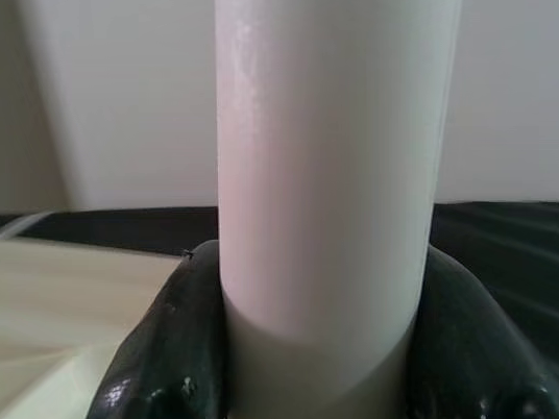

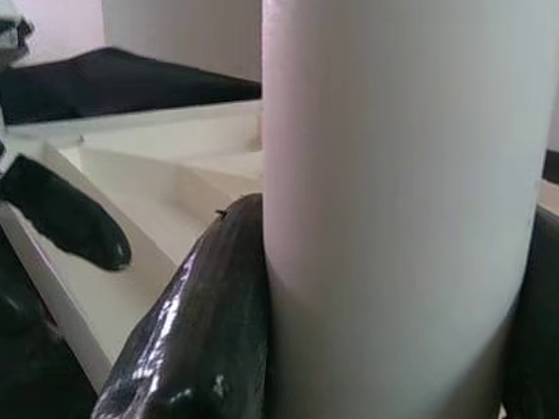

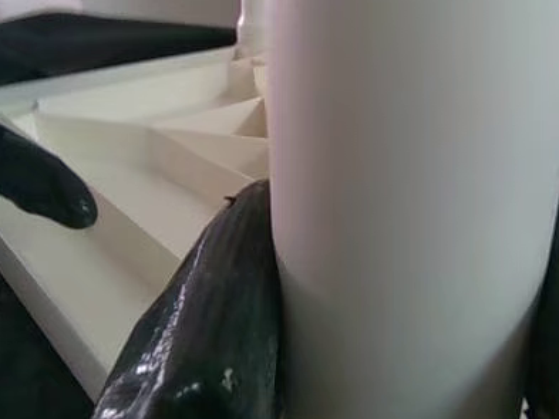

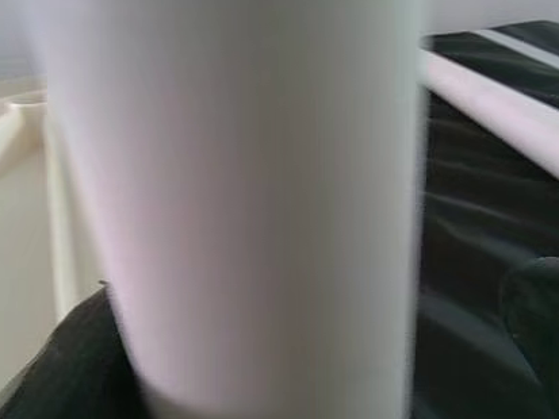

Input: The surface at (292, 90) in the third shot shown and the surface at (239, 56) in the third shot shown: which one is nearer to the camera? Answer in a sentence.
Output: The closer one is the surface at (292, 90) in the third shot shown.
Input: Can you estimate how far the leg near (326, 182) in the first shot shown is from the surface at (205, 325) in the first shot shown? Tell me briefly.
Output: Roughly 2.8 cm in a straight line.
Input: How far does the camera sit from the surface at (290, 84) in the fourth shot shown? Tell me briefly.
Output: Roughly 5.5 cm from the viewpoint.
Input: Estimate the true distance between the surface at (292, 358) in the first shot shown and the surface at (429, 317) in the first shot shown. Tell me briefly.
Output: Around 2.2 cm, point to point.
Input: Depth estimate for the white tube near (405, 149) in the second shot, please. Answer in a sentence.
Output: Its depth is about 5.7 cm.
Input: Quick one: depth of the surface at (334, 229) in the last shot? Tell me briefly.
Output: Estimated at 5.8 cm.
